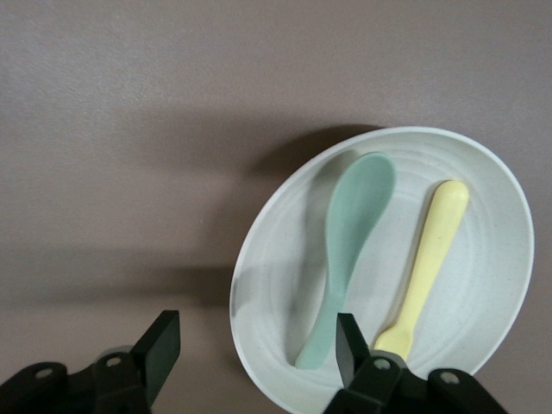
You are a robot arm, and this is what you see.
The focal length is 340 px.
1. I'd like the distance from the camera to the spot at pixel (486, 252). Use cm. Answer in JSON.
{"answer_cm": 23}
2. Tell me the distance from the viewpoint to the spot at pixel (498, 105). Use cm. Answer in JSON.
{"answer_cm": 21}
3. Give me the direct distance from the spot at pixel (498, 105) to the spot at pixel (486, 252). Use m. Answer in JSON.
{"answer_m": 0.10}
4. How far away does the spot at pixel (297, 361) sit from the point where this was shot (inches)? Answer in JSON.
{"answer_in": 9}
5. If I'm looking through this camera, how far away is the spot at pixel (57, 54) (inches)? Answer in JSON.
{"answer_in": 6}
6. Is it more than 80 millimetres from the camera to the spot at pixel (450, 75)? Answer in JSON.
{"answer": true}
